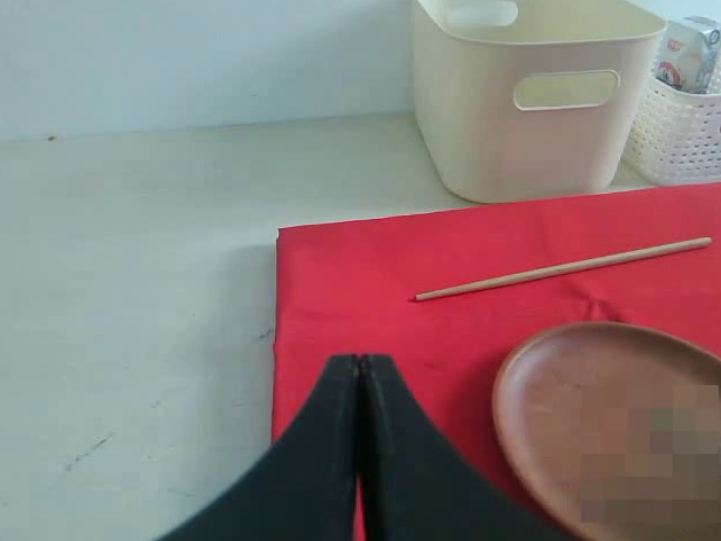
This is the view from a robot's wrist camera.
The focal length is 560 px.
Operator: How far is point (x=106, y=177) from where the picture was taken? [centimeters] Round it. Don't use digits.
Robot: Fifty-four centimetres.
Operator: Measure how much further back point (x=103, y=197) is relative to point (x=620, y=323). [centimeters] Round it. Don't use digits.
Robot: Nineteen centimetres.
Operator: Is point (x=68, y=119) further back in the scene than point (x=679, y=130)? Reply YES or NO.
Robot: YES.
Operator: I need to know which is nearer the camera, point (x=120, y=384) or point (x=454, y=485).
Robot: Point (x=454, y=485).
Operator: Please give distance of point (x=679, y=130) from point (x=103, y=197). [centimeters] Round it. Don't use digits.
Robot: Fifty centimetres.
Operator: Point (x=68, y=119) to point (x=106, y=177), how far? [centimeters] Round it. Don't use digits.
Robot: Twelve centimetres.
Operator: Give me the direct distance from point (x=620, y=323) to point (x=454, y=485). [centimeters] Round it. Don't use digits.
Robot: Twenty-eight centimetres.
